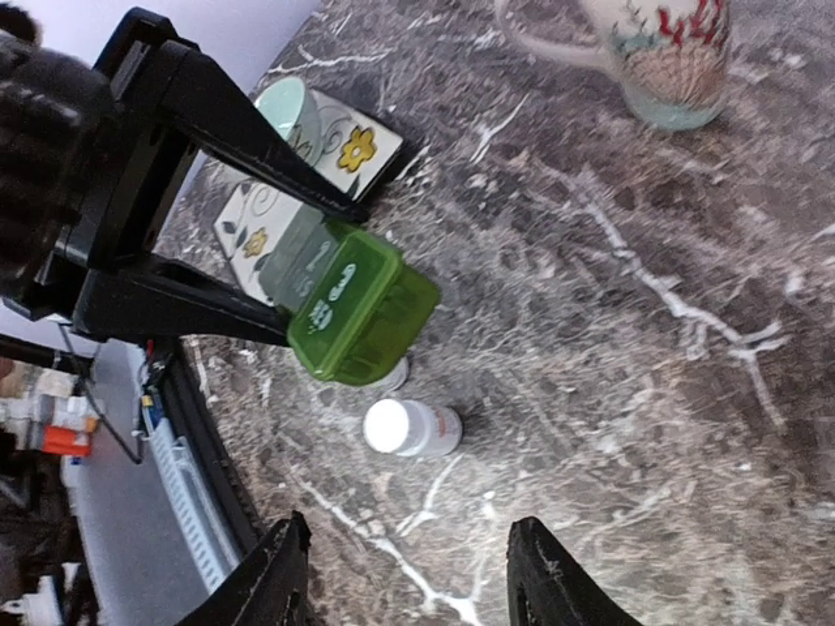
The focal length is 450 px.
### Laying a cloth over one half of the frame, right or left, which half leaves the mug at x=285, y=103 covered?
Left.

### Suppose a sheet of paper hides the photo's right half. Would most of the mug be hidden?
No.

